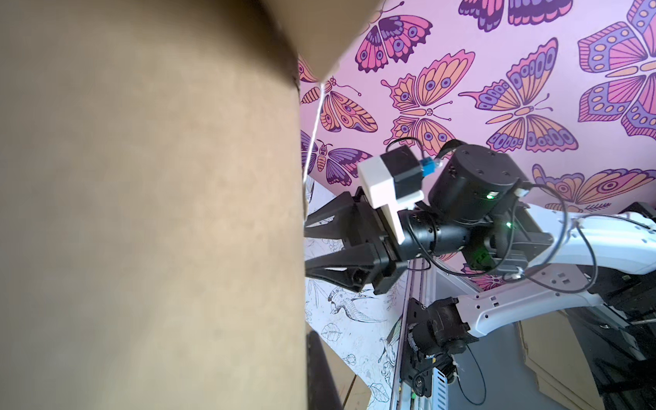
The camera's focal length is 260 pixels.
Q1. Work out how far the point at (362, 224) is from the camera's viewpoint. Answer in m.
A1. About 0.281 metres.

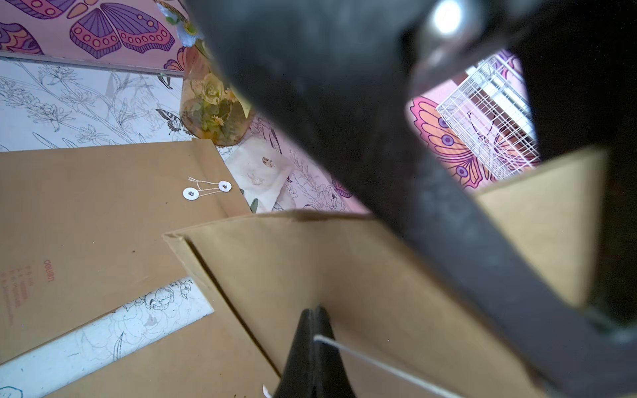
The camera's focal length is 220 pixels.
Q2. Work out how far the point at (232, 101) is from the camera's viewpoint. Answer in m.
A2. About 0.427 metres.

